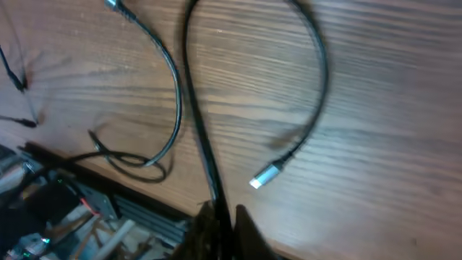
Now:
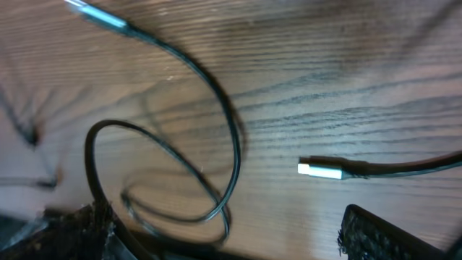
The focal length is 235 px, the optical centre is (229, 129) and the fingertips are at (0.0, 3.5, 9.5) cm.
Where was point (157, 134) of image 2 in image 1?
[114, 103]
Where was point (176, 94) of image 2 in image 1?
[129, 79]
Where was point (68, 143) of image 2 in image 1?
[51, 94]
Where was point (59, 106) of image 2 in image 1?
[46, 65]
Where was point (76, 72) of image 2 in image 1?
[61, 44]
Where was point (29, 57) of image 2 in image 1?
[26, 24]
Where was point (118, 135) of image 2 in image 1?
[89, 97]
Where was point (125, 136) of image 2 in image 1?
[93, 98]
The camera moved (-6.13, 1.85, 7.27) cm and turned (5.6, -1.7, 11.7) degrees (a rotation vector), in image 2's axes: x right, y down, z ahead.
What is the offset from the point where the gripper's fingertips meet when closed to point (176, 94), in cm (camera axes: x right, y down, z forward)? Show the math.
Match in image 1: (129, 79)
Lens distortion: small
Corrected for the turn = (129, 79) rotated by (-5.6, 1.7, -11.7) degrees = (133, 123)
Parallax in x = 133 − 176 = -43 px
Pixels from centre = 133 − 229 = -96 px
Depth = (focal length × move right − pixels from centre × move ahead) ÷ parallax = (235 × (-6.13) − (-96) × 7.27) ÷ (-43) = (-1440.55 − (-697.92)) ÷ (-43) = -742.63 ÷ (-43) = 17.3 cm
Right of the camera = (x − centre x) × depth ÷ focal length = (176 − 229) × 17.3 ÷ 235 = -3.9 cm
Down from the camera = (y − centre y) × depth ÷ focal length = (94 − 129) × 17.3 ÷ 235 = -2.6 cm
Offset = (right, down, depth) − fingertips = (-3.9, -2.6, 17.3) − (0.0, 3.5, 9.5) = (-3.9, -6.1, 7.8) cm
Between the fingers? no
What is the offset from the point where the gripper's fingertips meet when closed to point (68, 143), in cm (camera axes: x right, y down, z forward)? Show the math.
Match in image 1: (51, 94)
Lens distortion: small
Corrected for the turn = (51, 94) rotated by (-5.6, 1.7, -11.7) degrees = (61, 153)
Parallax in y = 153 − 143 = 10 px
Pixels from centre = 153 − 129 = 24 px
Depth = (focal length × move down − pixels from centre × move ahead) ÷ parallax = (235 × 1.85 − 24 × 7.27) ÷ 10 = (434.75 − 174.48) ÷ 10 = 260.27 ÷ 10 = 26.0 cm
Right of the camera ≈ -18.0 cm
Down from the camera ≈ 1.6 cm
Offset = (right, down, depth) − fingertips = (-18.0, 1.6, 26.0) − (0.0, 3.5, 9.5) = (-18.0, -1.9, 16.5) cm
Between the fingers? no
